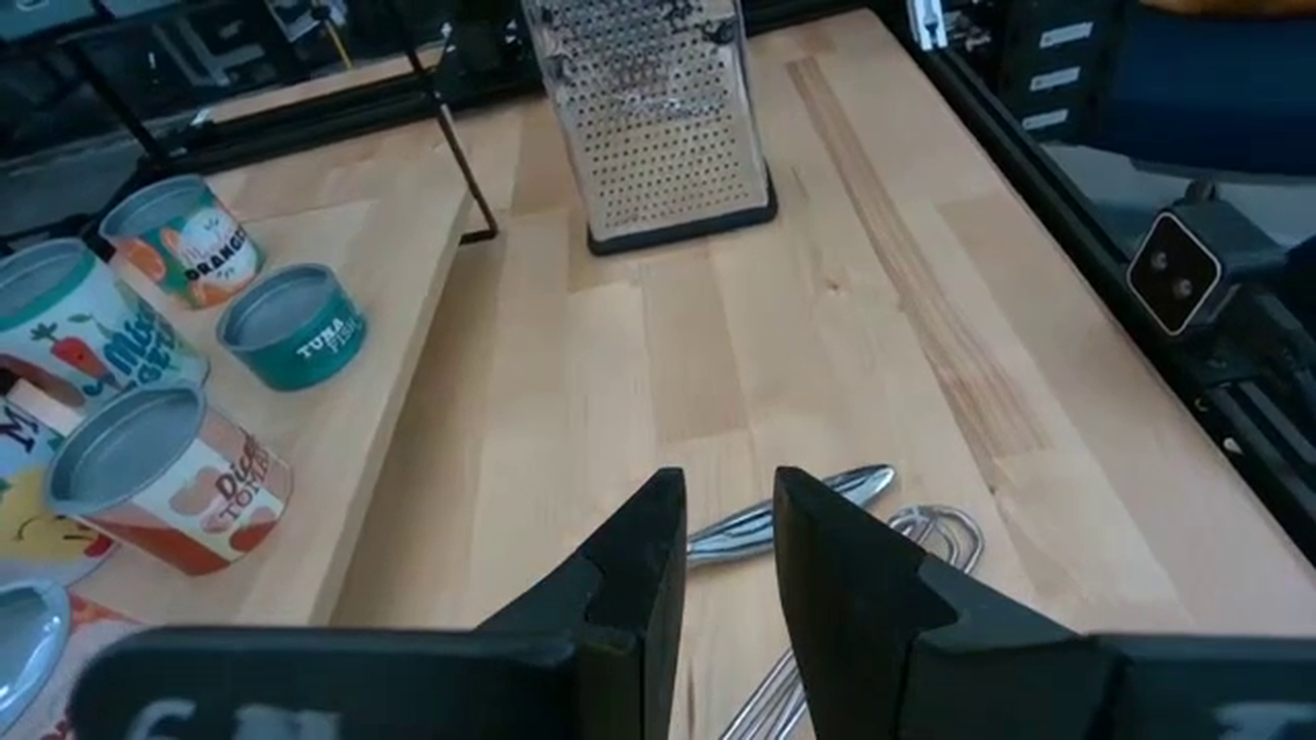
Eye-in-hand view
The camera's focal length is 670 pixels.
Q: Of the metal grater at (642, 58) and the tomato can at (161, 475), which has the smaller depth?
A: The tomato can
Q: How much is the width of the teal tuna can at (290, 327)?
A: 60 millimetres
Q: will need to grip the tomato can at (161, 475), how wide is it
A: 61 millimetres
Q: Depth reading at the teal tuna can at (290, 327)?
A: 342 millimetres
